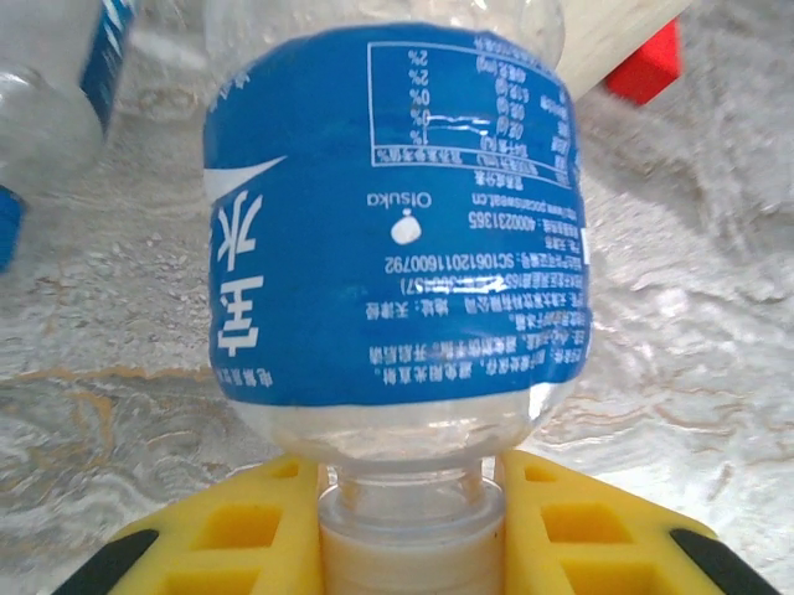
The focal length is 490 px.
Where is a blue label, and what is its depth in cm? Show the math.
Pixel: (398, 247)
Opposite edges: (387, 27), (403, 402)
Span in pixels = √((403 - 387)² + (402 - 27)²) = 375 px
Physical span ≈ 4.4 cm
Depth = focal length · physical span / span in pixels = 490 · 4.4 / 375 = 5.7 cm
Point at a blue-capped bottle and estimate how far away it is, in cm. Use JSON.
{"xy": [62, 48], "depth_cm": 13.8}
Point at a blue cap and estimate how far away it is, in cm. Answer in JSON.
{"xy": [13, 210], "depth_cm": 13.4}
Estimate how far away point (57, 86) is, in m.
0.136
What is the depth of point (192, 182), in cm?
18.9
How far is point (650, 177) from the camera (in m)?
0.284
